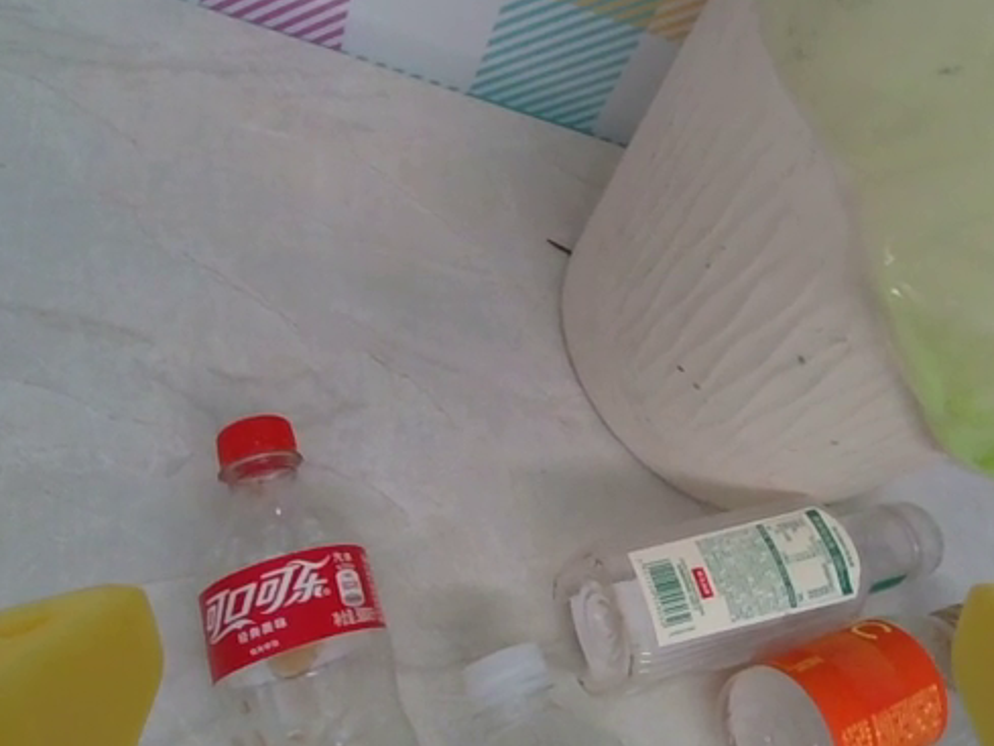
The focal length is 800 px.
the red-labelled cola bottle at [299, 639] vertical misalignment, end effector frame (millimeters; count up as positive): -137
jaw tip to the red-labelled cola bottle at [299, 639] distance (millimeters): 202
